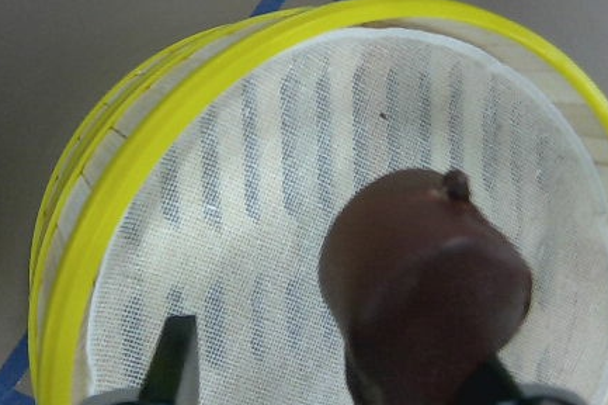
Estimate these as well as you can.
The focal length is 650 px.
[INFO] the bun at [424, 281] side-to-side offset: Right: 2 centimetres
